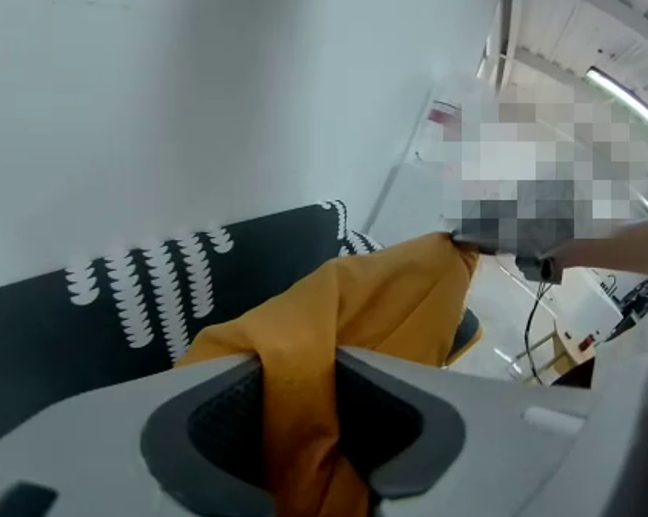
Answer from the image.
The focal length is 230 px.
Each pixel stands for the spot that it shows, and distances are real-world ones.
The distance of the spot at [153, 93] from the spot at [183, 59] is about 6.6 cm.
The spot at [96, 294] sits 26.6 cm from the camera.
Straight-line distance, the spot at [96, 294] to the spot at [448, 106]: 139.6 cm.
